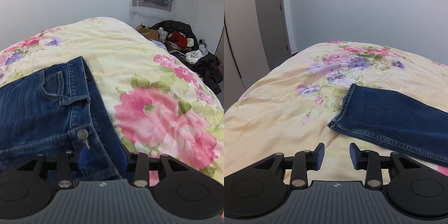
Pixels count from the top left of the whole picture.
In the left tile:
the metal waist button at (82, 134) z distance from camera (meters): 0.190
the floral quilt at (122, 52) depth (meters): 0.341
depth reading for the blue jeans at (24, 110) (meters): 0.205
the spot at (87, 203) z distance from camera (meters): 0.041
